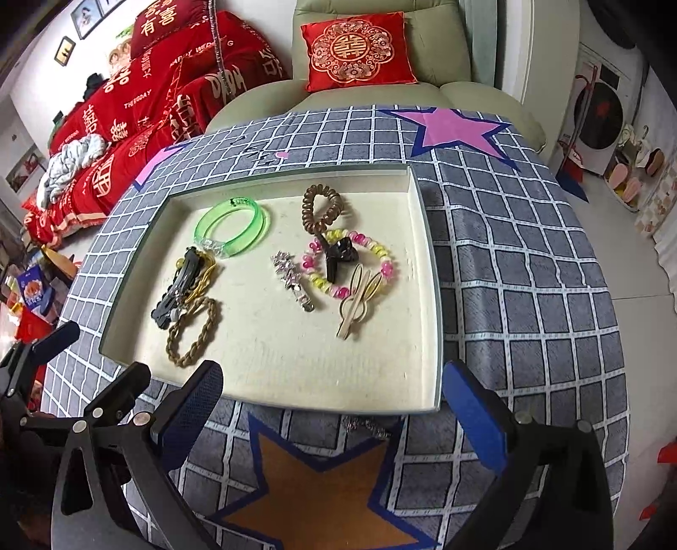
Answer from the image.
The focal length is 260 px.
measured depth of the spot at pixel (524, 274) - 18.5 centimetres
the spot at pixel (349, 182) camera depth - 24.4 centimetres
which farther the spot at pixel (237, 225) or the spot at pixel (257, 393) - the spot at pixel (237, 225)
